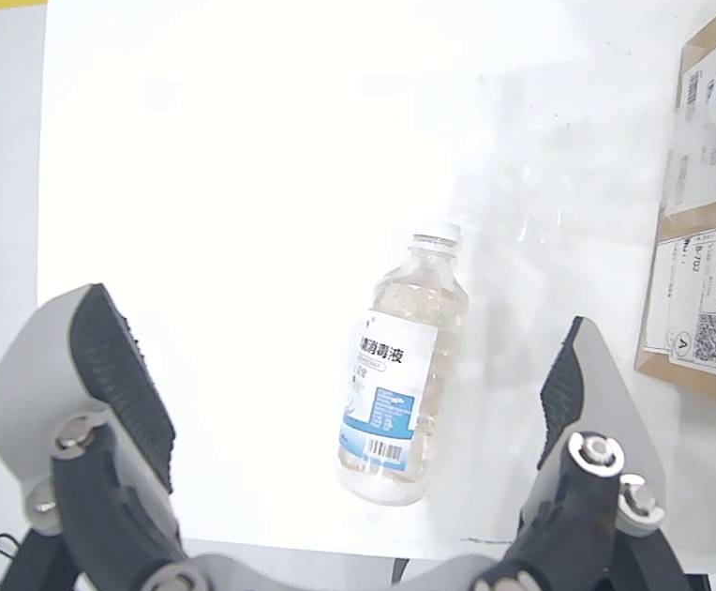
Say which is more distant from the camera: the spot at pixel (290, 518) or the spot at pixel (648, 588).
Answer: the spot at pixel (290, 518)
Any idea how far the spot at pixel (283, 230) is from the spot at pixel (673, 59)?
Answer: 30.9 cm
Pick the nearer of the spot at pixel (504, 124) and the spot at pixel (10, 195).
Answer: the spot at pixel (504, 124)
The spot at pixel (283, 230): less than 20 cm from camera?
Answer: no
